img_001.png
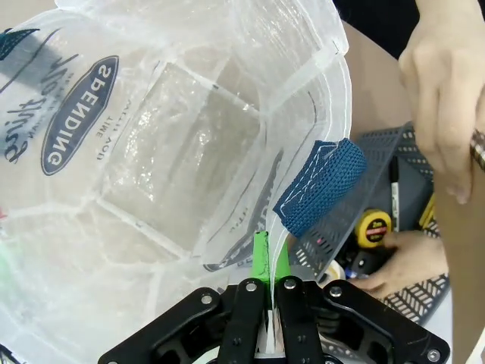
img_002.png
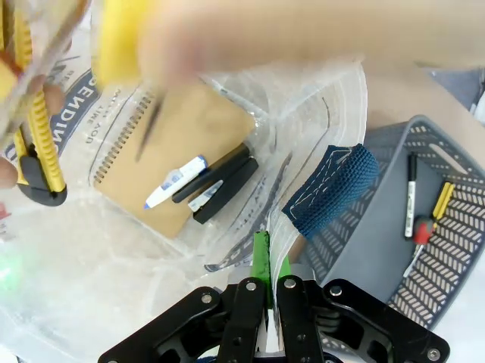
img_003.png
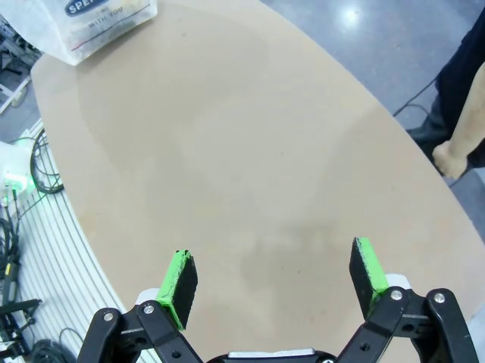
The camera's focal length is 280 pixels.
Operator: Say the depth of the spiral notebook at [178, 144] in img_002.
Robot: roughly 24.6cm
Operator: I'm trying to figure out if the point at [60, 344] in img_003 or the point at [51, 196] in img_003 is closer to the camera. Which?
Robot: the point at [60, 344] in img_003
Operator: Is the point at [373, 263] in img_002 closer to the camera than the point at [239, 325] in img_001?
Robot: no
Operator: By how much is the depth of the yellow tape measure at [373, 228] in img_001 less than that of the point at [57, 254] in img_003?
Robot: 18.9cm
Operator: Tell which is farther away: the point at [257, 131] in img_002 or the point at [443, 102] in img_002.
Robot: the point at [443, 102] in img_002
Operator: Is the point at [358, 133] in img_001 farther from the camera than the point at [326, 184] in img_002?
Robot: yes
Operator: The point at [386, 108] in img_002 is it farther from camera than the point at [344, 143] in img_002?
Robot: yes
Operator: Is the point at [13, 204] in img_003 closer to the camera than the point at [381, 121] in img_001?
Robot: no
